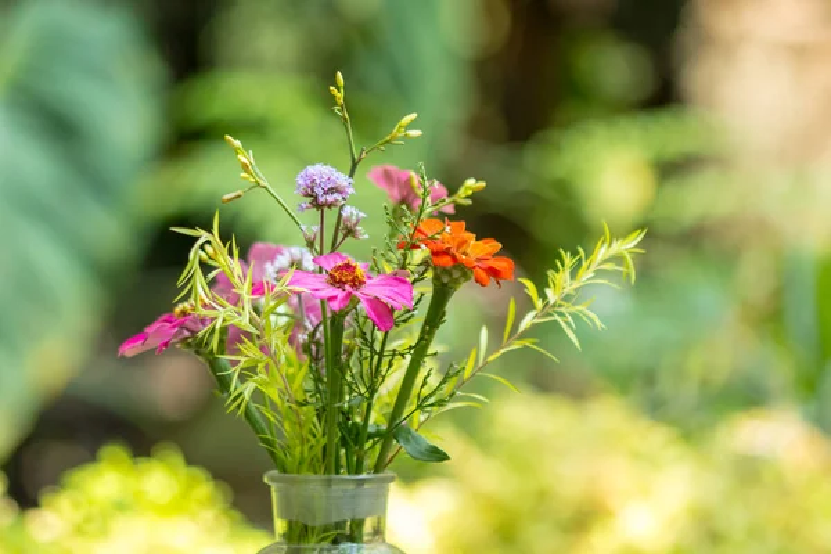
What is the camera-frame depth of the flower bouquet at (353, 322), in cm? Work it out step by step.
Edges: (481, 179), (263, 553)
Physical span parallel to the image plane: about 15.9 cm
Span in pixels = sqrt((481 - 263)^2 + (553 - 179)^2) = 433 px
Focal length: about 3010 px
Distance from the camera = focal length * physical span / span in pixels = 3010 * 15.9 / 433 = 110.5 cm
